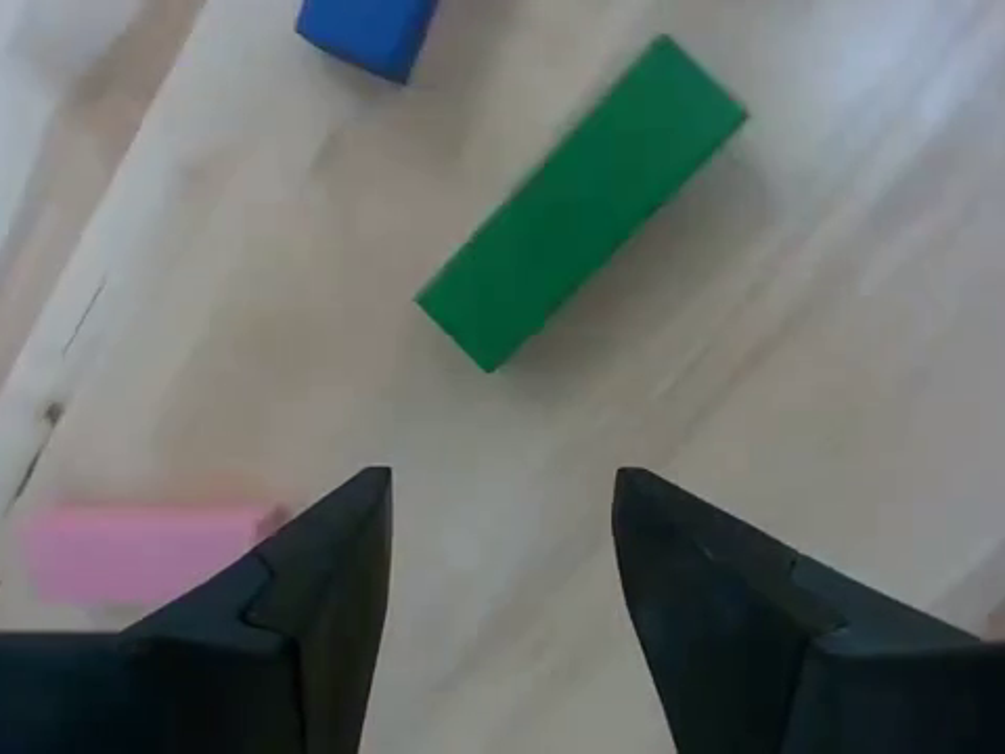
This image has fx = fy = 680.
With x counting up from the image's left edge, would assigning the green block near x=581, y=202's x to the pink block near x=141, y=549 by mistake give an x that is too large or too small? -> too large
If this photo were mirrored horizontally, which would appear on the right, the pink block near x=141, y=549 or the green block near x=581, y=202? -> the pink block
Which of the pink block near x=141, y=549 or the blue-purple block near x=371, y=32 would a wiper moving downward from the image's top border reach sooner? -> the blue-purple block
